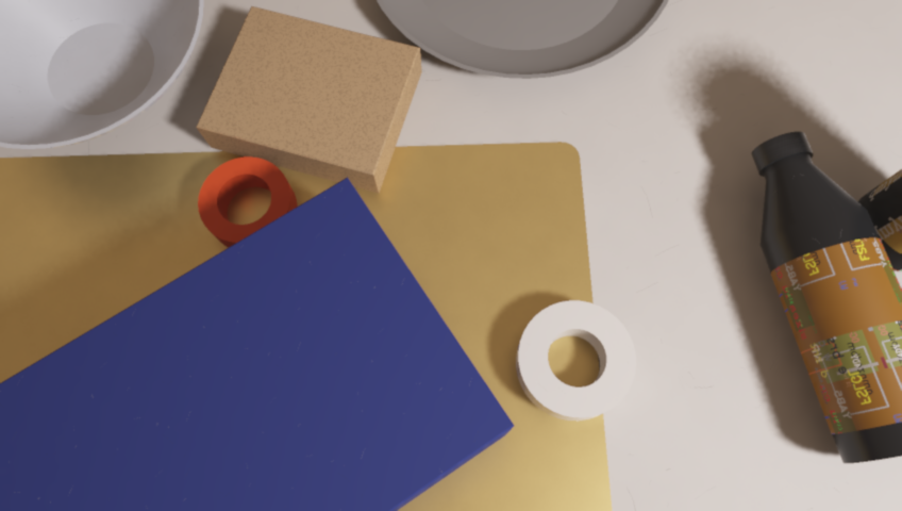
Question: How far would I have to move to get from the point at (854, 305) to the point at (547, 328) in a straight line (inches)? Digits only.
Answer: 6.1

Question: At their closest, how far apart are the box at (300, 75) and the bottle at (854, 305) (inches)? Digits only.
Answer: 8.2

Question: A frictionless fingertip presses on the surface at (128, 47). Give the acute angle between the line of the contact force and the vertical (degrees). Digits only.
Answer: 0

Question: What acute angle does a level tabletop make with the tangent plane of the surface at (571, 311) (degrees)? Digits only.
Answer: 0

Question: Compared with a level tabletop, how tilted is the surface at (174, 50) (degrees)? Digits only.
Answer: 45

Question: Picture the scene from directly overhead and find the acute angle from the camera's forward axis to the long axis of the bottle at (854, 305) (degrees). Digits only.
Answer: 10

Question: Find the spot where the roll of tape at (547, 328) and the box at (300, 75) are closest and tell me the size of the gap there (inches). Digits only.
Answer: 4.8

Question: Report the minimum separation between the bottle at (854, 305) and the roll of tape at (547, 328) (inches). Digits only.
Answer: 3.4

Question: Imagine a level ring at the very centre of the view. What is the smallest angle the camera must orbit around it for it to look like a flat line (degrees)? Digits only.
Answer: 72

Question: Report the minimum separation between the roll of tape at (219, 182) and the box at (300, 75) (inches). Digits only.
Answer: 0.2

